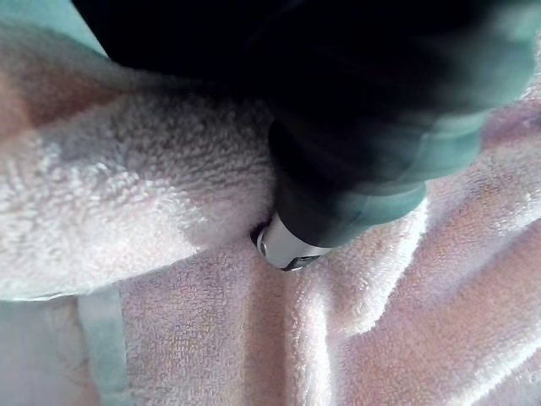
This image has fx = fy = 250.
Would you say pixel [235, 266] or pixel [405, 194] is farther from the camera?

pixel [235, 266]

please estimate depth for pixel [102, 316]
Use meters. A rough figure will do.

0.11

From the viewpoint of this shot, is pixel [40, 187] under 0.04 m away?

No.

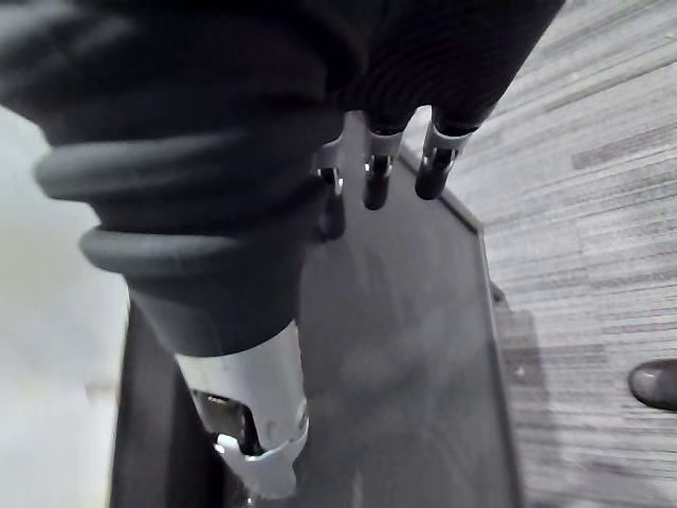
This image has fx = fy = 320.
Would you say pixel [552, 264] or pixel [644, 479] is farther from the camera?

pixel [552, 264]

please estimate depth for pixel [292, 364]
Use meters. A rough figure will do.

0.07

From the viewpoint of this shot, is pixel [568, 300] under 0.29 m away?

No.

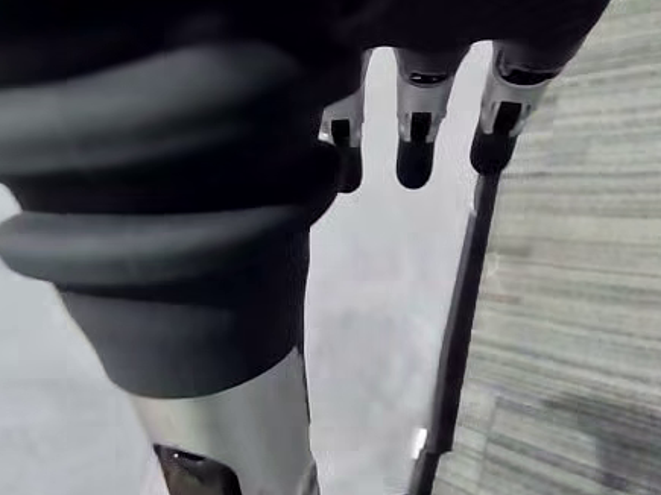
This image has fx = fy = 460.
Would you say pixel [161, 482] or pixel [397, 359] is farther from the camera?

pixel [397, 359]

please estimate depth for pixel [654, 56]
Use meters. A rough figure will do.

0.63

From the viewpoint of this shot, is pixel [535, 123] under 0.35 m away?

No.

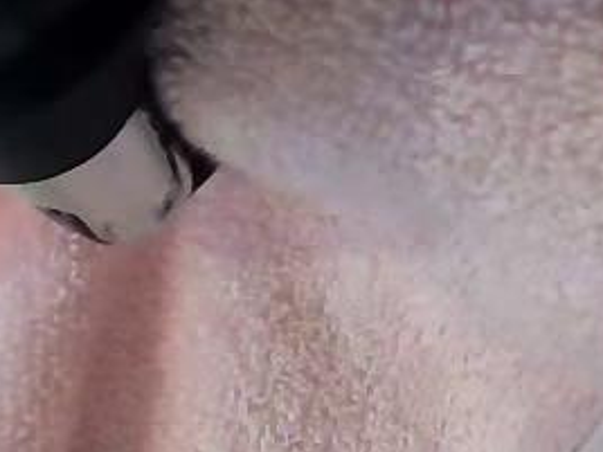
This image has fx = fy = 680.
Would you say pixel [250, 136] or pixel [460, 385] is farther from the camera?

pixel [460, 385]

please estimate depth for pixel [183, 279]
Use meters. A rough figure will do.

0.12

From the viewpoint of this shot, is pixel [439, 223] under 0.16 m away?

Yes.

